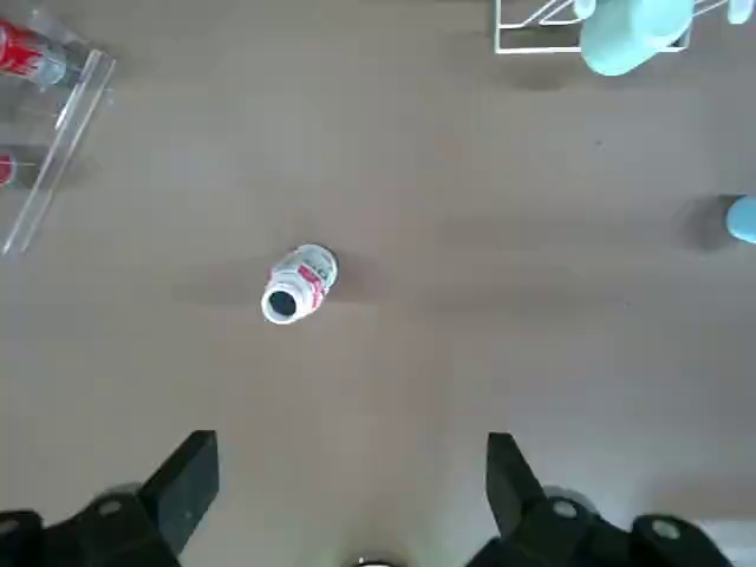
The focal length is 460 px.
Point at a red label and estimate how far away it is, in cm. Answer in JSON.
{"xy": [21, 47], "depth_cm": 46.7}
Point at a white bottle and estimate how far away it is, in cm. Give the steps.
Location: (302, 278)
Edge pixels: (272, 269), (323, 300)
Size in pixels = sqrt((323 - 272)**2 + (300 - 269)**2) = 60 px
Actual size ~ 6.1 cm
Depth = focal length * actual size / size in pixels = 460 * 6.1 / 60 = 46.8 cm
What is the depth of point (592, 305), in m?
0.63
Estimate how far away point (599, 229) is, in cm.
60.6
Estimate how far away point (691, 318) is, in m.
0.63
